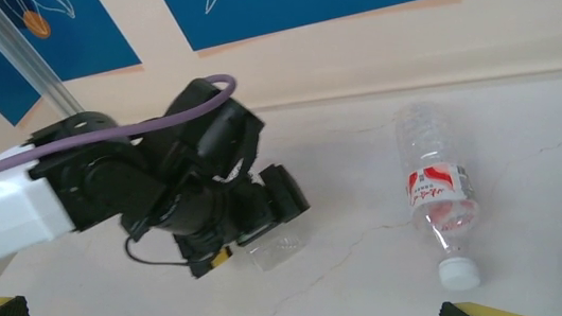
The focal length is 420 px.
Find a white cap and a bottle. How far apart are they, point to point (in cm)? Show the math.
White cap: pixel (458, 271), depth ≈ 36.8 cm
Bottle: pixel (442, 199), depth ≈ 40.0 cm
Offset across the image ≈ 6.2 cm
Depth offset = 40.0 - 36.8 = 3.2 cm
Straight-line distance = √(offset across the image² + depth offset²) = √(6.2² + 3.2²) = 7.0 cm
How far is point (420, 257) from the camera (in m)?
0.437
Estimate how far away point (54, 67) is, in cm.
89.8
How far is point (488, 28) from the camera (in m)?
0.526
